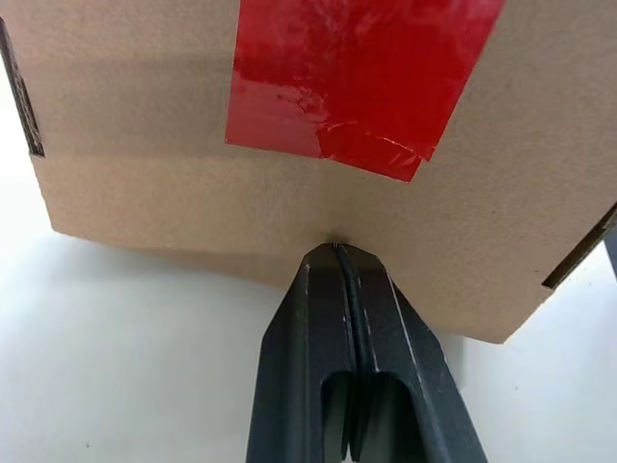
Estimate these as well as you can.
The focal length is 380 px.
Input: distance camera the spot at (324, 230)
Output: I'd say 9.2 cm.
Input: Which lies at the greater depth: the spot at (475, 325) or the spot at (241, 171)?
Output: That's the spot at (475, 325).
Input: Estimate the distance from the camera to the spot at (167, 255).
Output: It's roughly 10.4 cm from the lens.
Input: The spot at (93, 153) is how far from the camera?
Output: 8.7 cm, roughly.
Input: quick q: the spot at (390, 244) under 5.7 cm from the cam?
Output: nope
